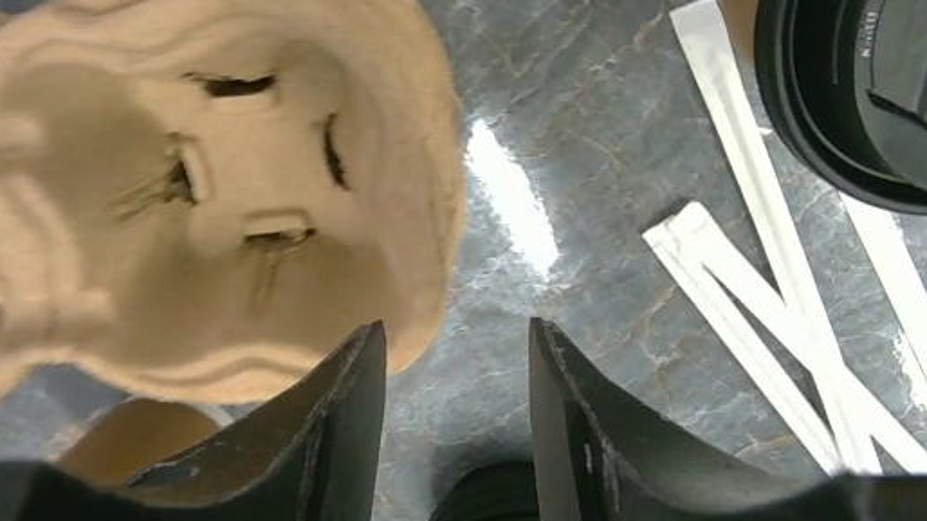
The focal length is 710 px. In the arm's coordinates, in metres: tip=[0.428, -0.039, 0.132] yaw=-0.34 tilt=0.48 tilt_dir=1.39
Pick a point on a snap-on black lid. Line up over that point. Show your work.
Snap-on black lid: at (891, 54)
Going straight down, the gripper lands at: (485, 169)
Error right in the picture ≈ 0.084 m
Error up in the picture ≈ 0.056 m
Picture right, in the arm's axes = (cos(yaw), sin(yaw)) = (cos(-0.34), sin(-0.34)) = (0.943, -0.333)
Picture up, in the arm's axes = (-sin(yaw), cos(yaw)) = (0.333, 0.943)
Move = error right × picture right + error up × picture up = 0.084 × (0.943, -0.333) + 0.056 × (0.333, 0.943) = (0.098, 0.025) m
Target = tip + move = (0.428, -0.039) + (0.098, 0.025) = (0.526, -0.014) m
Length of the move = √(0.098² + 0.025²) = 0.101 m
Lined up already (within 0.02 m)? 0.101 ≥ 0.02, so no
